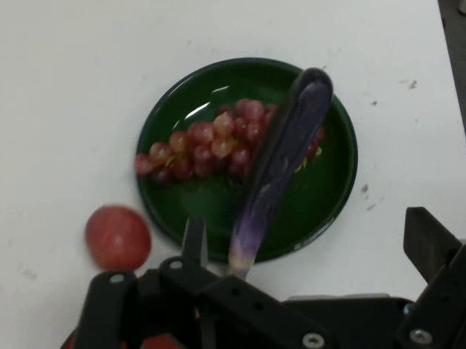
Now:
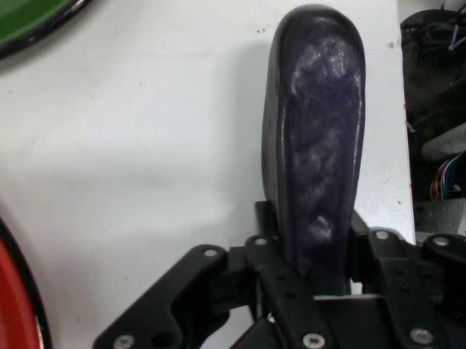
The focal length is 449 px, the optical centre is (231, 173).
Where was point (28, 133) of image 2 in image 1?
[286, 293]
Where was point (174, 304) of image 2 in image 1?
on the gripper
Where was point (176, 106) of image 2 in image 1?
[361, 279]
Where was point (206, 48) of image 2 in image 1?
[374, 248]
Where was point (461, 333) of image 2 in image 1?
on the gripper
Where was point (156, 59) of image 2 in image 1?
[348, 254]
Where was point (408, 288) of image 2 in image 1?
on the gripper
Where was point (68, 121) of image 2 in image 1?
[306, 287]
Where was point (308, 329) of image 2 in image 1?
on the gripper
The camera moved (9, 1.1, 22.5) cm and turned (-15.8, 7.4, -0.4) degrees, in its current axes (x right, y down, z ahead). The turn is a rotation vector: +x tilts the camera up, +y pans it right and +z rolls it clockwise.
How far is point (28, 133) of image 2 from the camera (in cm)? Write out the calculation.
In image 1: (286, 293)
Lens distortion: small
Corrected for the turn = (286, 293) rotated by (15.8, -7.4, 0.4) degrees = (226, 166)
Disparity in x = 226 − 28 = 198 px
Pixels from centre = 226 − 231 = -5 px
Depth = (focal length × move right − pixels from centre × move ahead) ÷ disparity = (449 × 9 − (-5) × 22.5) ÷ 198 = (4041 − (-112.5)) ÷ 198 = 4153.5 ÷ 198 = 21.0 cm
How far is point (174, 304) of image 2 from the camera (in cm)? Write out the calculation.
In image 1: it moves with the camera, so can't triangulate
Depth ≈ 11.8 cm
